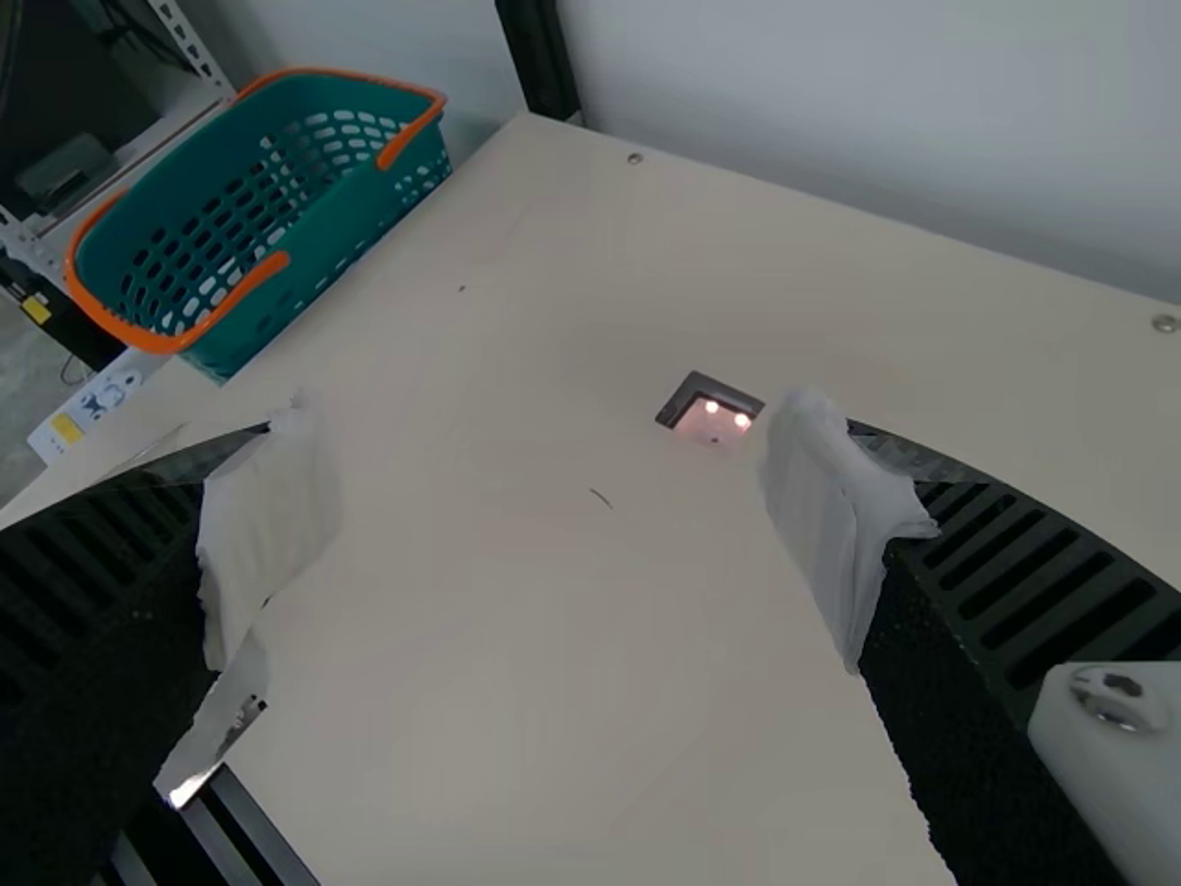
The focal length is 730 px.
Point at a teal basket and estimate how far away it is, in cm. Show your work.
Position in the image: (351, 257)
Endpoints: (119, 336), (391, 84)
Size in pixels = √((391 − 119)² + (336 − 84)²) = 371 px
Real size ≈ 38.4 cm
Depth = focal length × real size ÷ size in pixels = 730 × 38.4 ÷ 371 = 75.6 cm
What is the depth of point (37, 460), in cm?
117.8
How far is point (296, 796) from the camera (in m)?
0.446
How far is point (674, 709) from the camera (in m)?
0.422
